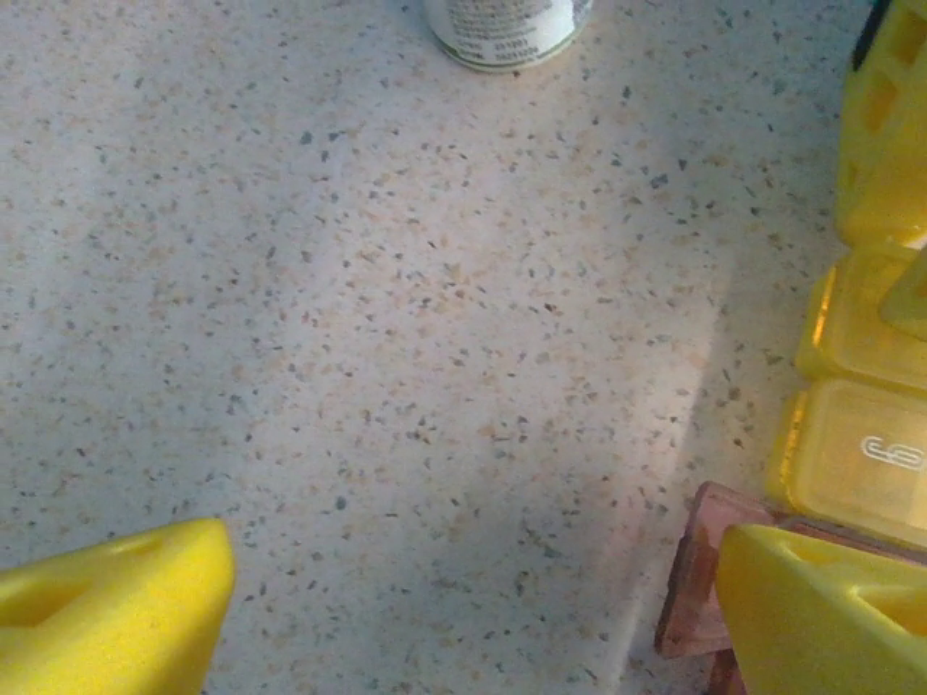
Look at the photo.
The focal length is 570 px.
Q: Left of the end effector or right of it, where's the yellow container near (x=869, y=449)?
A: right
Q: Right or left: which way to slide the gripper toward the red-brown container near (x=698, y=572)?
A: right
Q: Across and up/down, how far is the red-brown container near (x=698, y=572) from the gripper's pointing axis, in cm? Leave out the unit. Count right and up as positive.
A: [+4.6, -2.0]
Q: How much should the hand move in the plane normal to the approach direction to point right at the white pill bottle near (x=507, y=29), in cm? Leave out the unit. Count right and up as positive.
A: [+0.8, +8.0]
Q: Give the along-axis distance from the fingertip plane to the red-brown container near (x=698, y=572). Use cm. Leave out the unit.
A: 1.4
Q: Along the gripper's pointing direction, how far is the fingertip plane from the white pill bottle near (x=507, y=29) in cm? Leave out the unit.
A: 10.0
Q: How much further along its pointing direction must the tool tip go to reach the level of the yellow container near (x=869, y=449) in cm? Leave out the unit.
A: 2.2
